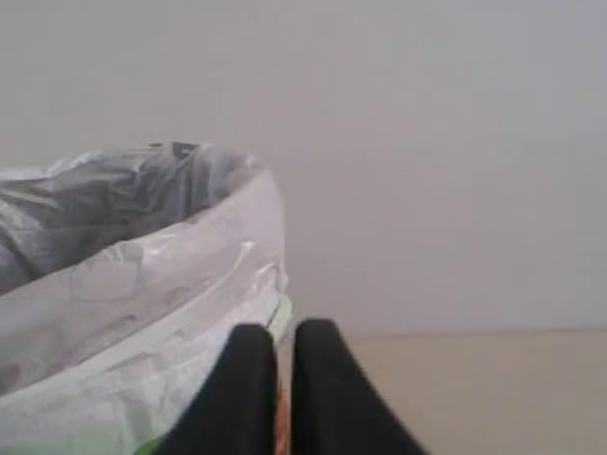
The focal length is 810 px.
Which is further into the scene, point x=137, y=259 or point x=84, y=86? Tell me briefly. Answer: Point x=84, y=86, I'd say.
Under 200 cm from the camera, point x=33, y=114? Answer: Yes
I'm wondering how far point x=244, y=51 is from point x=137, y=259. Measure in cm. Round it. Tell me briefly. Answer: About 41 cm.
